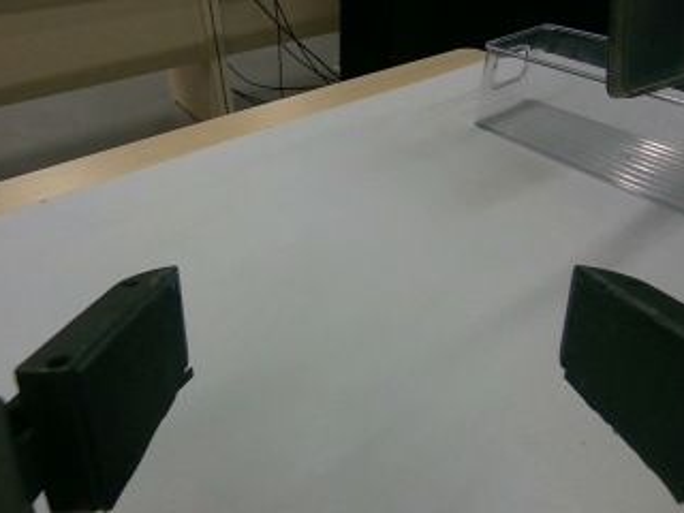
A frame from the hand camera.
camera to the tray seen at 633,161 longer than camera to point 368,58?
[A] No
[B] Yes
[A]

Report the depth value at point 154,291.
[A] 52 mm
[B] 83 mm
[B]

Tell me if point 122,311 is beyond 100 mm from the camera.
[A] Yes
[B] No
[B]

Tell me how far into the scene point 449,392 sits, measured from the camera.
[A] 492 mm
[B] 104 mm
[C] 226 mm
[C]

